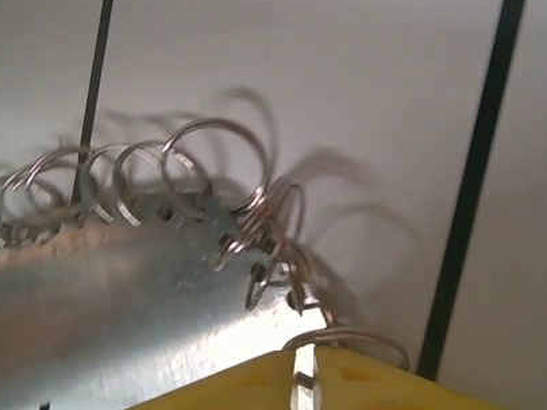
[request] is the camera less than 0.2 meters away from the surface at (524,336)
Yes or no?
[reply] yes
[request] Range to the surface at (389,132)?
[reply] around 101 millimeters
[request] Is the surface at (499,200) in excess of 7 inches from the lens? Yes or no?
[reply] no
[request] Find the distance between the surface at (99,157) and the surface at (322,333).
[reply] around 75 millimeters
